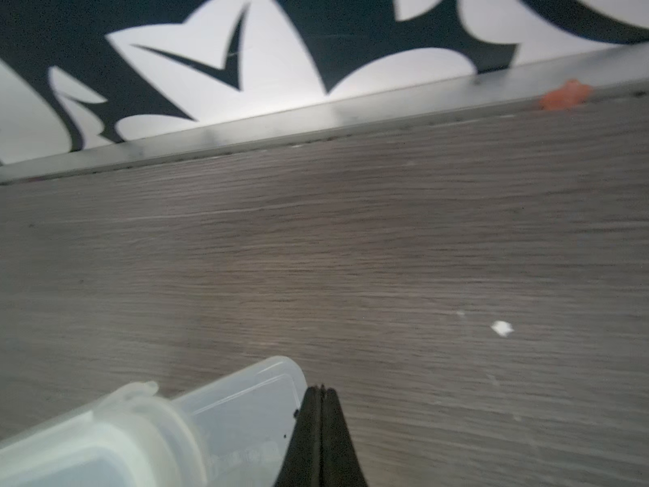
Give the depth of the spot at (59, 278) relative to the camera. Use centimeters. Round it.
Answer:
Somewhere near 28 centimeters.
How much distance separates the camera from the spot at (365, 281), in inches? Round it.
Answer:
Somewhere near 7 inches.
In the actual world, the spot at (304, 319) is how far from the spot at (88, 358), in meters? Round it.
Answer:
Roughly 0.21 meters.
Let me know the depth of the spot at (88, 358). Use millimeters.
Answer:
Estimated at 246 millimeters.
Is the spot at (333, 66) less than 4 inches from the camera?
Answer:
nope
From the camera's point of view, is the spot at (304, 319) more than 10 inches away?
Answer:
nope
